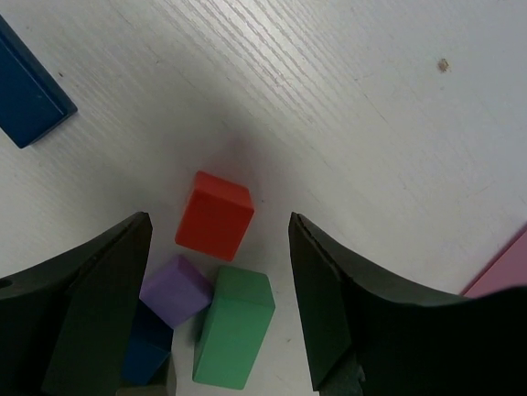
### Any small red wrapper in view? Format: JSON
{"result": false}

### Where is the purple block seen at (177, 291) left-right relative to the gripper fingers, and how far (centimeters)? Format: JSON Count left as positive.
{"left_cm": 2.5}

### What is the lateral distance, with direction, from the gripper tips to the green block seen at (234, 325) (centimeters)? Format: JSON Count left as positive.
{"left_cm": -0.7}

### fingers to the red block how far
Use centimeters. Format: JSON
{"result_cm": 1.5}

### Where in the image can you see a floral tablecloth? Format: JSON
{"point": null}

